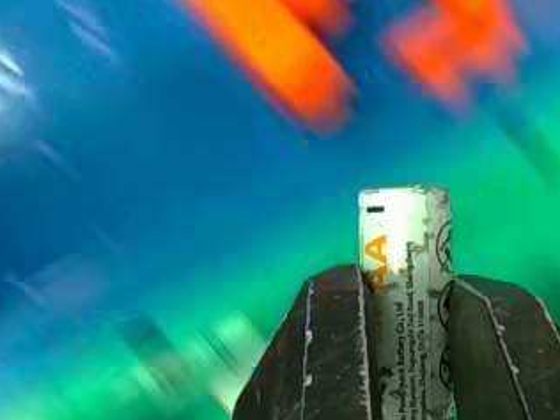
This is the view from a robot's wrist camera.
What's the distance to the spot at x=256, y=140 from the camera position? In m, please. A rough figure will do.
0.18 m.

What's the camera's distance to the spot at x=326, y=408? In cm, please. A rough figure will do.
6 cm.

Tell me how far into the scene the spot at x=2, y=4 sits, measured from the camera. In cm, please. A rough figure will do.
18 cm.

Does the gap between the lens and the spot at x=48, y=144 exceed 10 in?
No.

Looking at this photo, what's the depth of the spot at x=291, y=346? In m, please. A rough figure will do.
0.08 m.

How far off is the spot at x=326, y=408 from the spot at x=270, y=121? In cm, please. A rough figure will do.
12 cm.

